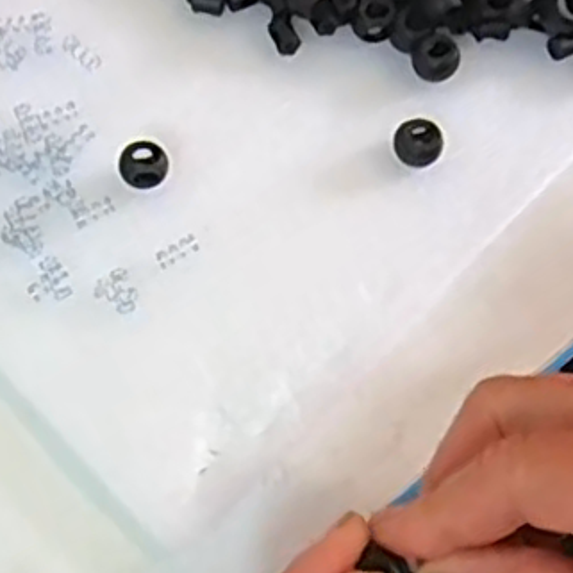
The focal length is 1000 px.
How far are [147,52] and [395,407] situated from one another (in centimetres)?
16.8

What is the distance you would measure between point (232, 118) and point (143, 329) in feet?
0.296

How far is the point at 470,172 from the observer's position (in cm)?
38.8

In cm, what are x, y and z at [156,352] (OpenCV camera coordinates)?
(-4.6, 2.4, 35.5)

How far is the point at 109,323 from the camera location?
1.166 ft

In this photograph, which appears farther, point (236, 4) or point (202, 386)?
point (236, 4)

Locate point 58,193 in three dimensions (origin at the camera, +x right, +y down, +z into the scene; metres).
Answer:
(-0.085, -0.035, 0.370)

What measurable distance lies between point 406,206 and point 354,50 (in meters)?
0.069

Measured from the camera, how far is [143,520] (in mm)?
339

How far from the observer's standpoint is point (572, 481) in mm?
233

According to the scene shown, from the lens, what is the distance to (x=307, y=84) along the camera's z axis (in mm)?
396

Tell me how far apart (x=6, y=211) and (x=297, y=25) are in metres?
0.136

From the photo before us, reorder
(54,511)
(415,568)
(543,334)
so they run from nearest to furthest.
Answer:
1. (415,568)
2. (54,511)
3. (543,334)

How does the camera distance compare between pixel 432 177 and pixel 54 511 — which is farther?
pixel 432 177

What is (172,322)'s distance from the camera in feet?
1.175

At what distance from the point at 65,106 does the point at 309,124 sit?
0.309 feet

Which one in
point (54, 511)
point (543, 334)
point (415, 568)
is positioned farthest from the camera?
point (543, 334)

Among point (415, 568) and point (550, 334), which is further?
point (550, 334)

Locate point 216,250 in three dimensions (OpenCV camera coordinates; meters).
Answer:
(-0.026, -0.013, 0.367)

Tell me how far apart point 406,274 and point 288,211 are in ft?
0.160

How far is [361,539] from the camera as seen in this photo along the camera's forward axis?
0.269 meters

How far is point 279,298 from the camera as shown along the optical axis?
36.4cm

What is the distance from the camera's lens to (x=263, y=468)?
0.349 metres
